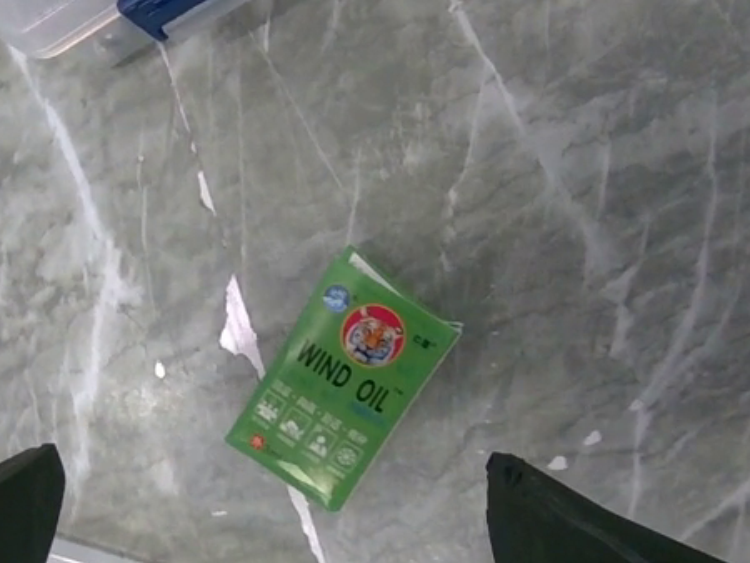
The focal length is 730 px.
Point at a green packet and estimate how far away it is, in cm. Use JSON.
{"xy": [369, 345], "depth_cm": 17.3}
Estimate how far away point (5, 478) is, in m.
0.124
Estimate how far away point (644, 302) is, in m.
0.176
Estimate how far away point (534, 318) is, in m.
0.182
